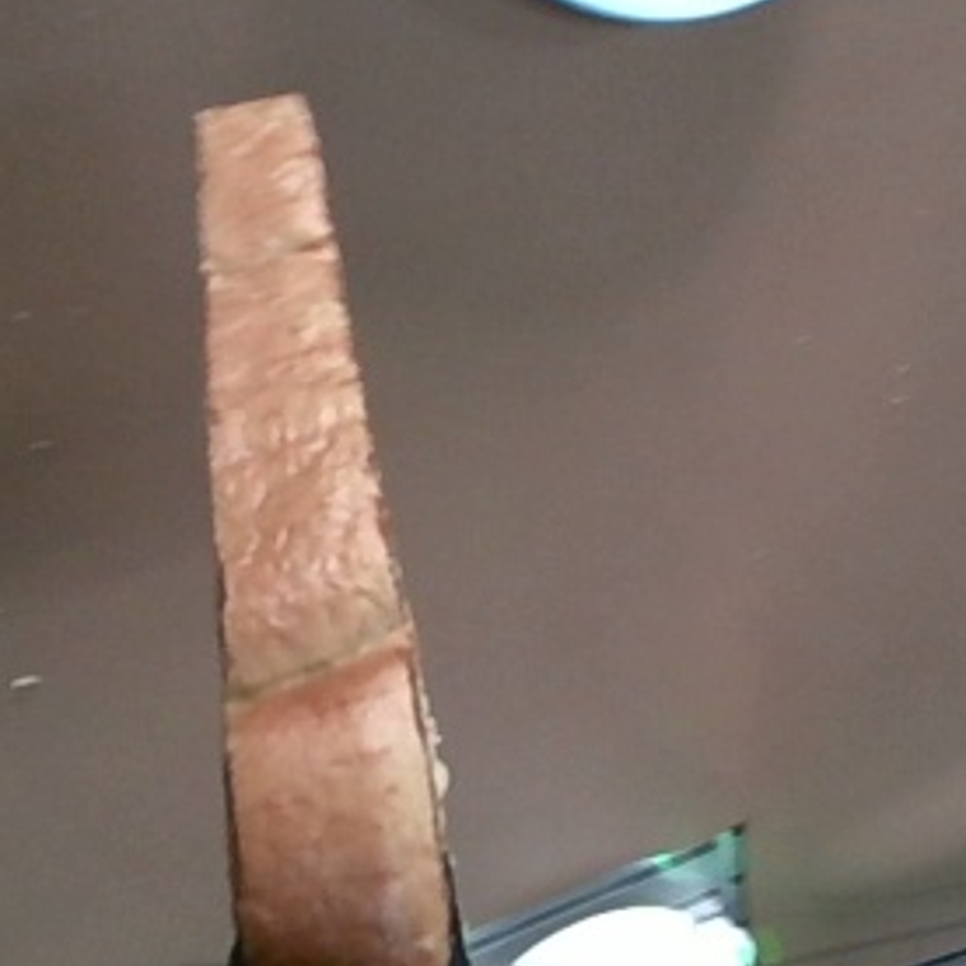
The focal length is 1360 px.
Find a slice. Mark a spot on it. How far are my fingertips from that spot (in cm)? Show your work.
Where the fingertips would meet: at (360, 909), depth ~ 16.4 cm
Slice: at (309, 558), depth ~ 12.9 cm
Forward = object depth - fingertip depth = 12.9 - 16.4 = -3.5 cm
Right of the fingertips ~ -0.3 cm
Down from the fingertips ~ -4.7 cm
Distance = sqrt(forward**2 + right**2 + down**2) = sqrt((-3.5)**2 + (-0.3)**2 + (-4.7)**2) = 5.9 cm
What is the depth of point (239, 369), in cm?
14.8
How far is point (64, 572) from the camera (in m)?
0.495
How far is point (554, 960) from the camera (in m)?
0.664
